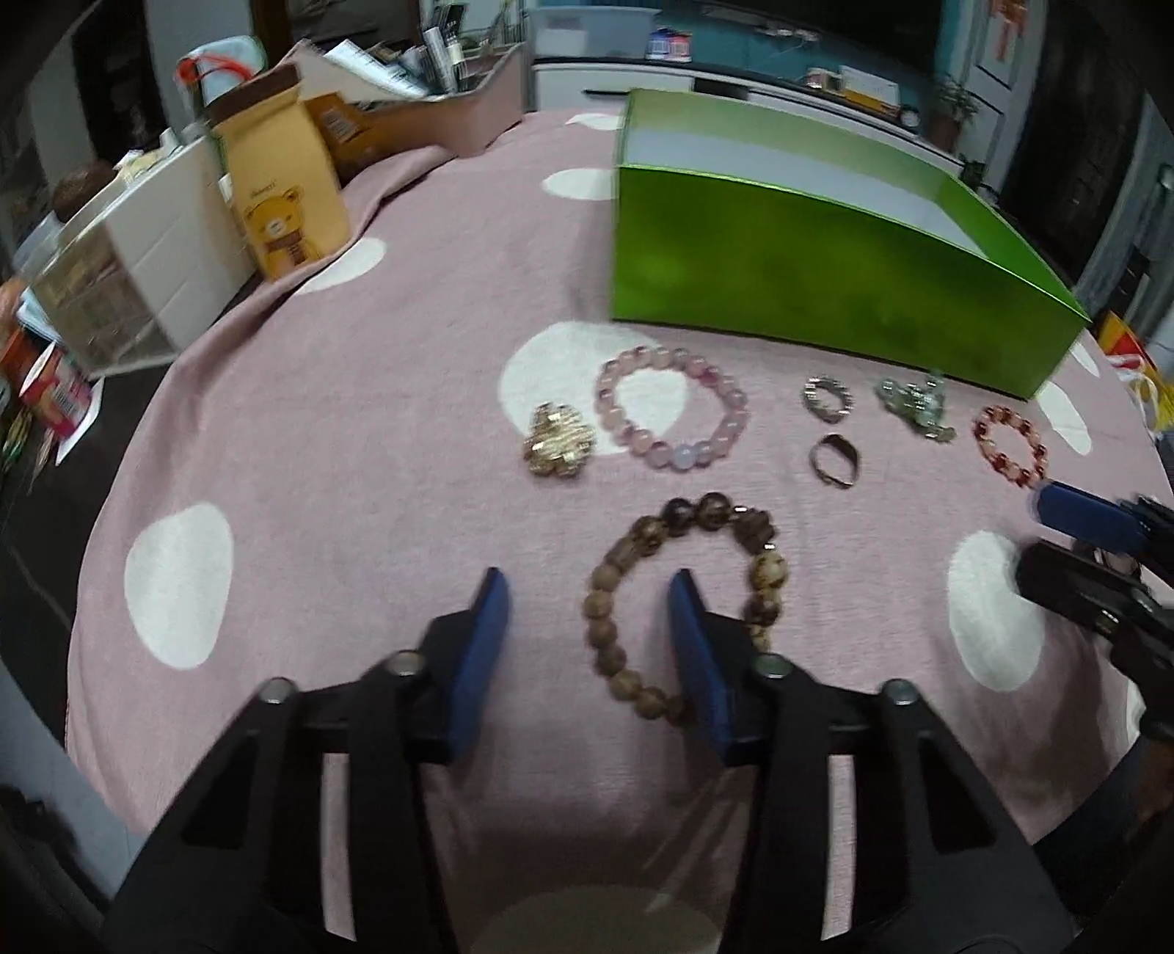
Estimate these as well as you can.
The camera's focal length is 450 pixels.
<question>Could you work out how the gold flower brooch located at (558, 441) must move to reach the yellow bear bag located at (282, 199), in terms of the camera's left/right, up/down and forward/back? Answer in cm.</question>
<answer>Left: 17.2 cm, then up: 15.1 cm, then forward: 4.4 cm</answer>
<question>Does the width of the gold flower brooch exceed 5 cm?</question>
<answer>Nope</answer>
